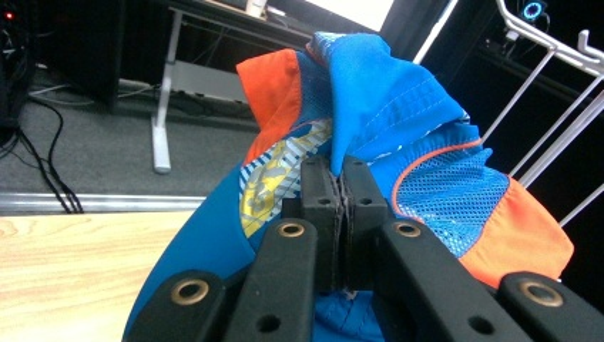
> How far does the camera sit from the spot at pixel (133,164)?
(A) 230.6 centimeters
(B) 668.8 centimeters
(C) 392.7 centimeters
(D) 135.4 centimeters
D
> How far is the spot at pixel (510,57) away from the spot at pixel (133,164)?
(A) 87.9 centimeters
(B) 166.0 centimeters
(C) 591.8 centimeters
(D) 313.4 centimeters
B
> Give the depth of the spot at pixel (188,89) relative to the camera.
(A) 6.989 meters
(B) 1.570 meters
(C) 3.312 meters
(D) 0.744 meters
B
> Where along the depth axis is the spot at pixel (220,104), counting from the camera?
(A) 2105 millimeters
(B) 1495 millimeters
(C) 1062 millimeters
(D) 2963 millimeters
A
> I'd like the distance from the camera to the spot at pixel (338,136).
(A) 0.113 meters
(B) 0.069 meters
A
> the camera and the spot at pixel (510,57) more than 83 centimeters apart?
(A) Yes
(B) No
A
